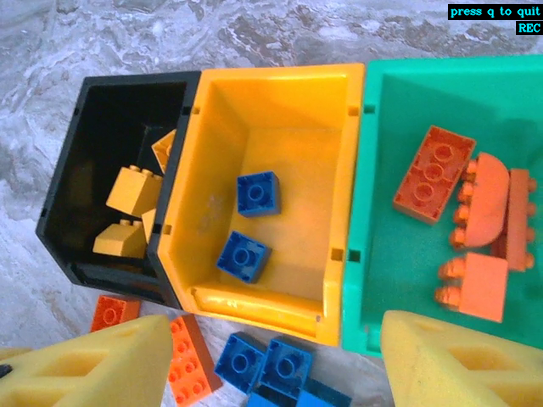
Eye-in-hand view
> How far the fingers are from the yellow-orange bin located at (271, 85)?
18.5 cm.
